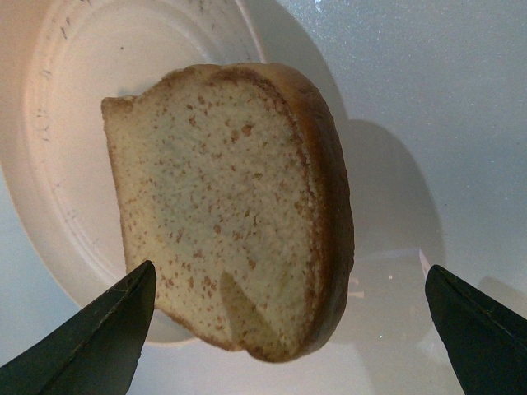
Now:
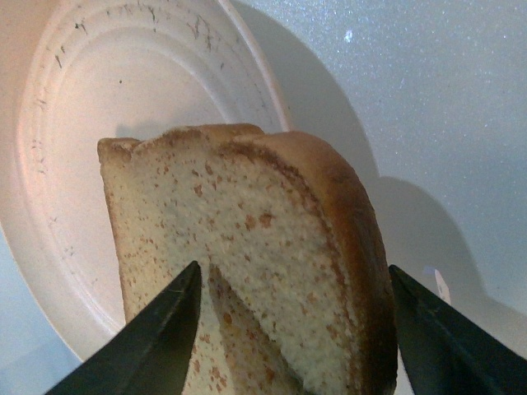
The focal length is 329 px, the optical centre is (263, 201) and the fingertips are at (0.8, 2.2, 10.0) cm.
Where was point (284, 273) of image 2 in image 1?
[262, 171]
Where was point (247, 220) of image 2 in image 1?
[232, 135]
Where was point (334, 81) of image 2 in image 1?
[310, 39]
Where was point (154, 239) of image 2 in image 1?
[153, 177]
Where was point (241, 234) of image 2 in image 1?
[228, 148]
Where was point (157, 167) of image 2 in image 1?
[156, 110]
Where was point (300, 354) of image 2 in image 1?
[275, 237]
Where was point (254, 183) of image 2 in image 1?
[238, 100]
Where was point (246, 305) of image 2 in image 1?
[232, 210]
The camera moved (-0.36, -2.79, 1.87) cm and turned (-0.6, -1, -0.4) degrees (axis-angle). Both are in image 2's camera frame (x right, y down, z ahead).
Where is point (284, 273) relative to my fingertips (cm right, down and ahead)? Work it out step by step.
In image 1: (262, 171)
Lens distortion: small
With the camera's turn undone = (262, 171) rotated by (0.6, 1, 0.4) degrees = (268, 168)
Disparity in y = 168 - 273 = -105 px
Pixels from centre = 168 - 201 = -33 px
Depth = (focal length * move down - pixels from centre * move ahead) / disparity = (329 * (-2.79) - (-33) * 1.87) / (-105) = (-917.91 - (-61.71)) / (-105) = -856.2 / (-105) = 8.2 cm
Right of the camera = (x - centre x) * depth / focal length = (284 - 263) * 8.2 / 329 = 0.5 cm
Down from the camera = (y - centre y) * depth / focal length = (273 - 201) * 8.2 / 329 = 1.8 cm
Offset = (right, down, depth) - fingertips = (0.5, 1.8, 8.2) - (0.8, 2.2, 10.0) = (-0.3, -0.4, -1.8) cm
Between the fingers? maybe
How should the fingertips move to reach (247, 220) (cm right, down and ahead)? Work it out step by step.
In image 1: (232, 135)
Lens distortion: small
With the camera's turn undone = (232, 135) rotated by (0.6, 1, 0.4) degrees = (238, 131)
Disparity in y = 131 - 220 = -89 px
Pixels from centre = 131 - 201 = -70 px
Depth = (focal length * move down - pixels from centre * move ahead) / disparity = (329 * (-2.79) - (-70) * 1.87) / (-89) = (-917.91 - (-130.9)) / (-89) = -787.01 / (-89) = 8.8 cm
Right of the camera = (x - centre x) * depth / focal length = (247 - 263) * 8.8 / 329 = -0.4 cm
Down from the camera = (y - centre y) * depth / focal length = (220 - 201) * 8.8 / 329 = 0.5 cm
Offset = (right, down, depth) - fingertips = (-0.4, 0.5, 8.8) - (0.8, 2.2, 10.0) = (-1.2, -1.7, -1.2) cm
Between the fingers? no
